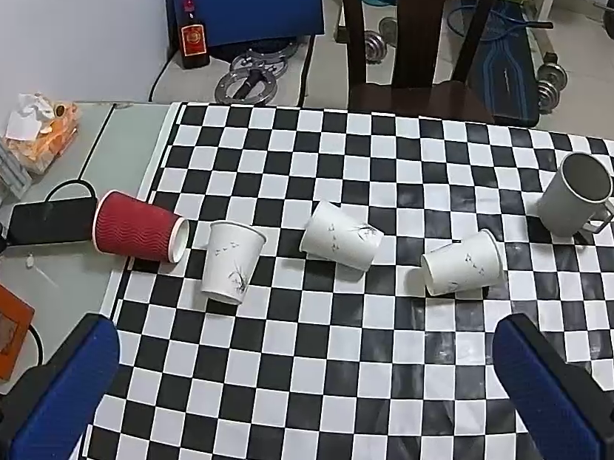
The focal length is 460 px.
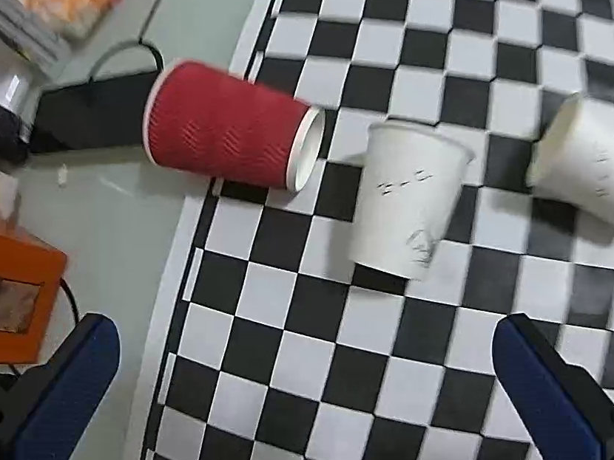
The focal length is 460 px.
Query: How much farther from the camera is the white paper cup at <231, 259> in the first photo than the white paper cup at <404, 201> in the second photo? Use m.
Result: 0.266
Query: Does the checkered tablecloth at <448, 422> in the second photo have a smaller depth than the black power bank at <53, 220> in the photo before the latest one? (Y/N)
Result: Y
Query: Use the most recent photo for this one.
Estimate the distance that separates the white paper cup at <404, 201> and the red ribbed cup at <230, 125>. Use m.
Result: 0.124
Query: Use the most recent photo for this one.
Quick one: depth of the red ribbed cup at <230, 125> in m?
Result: 0.299
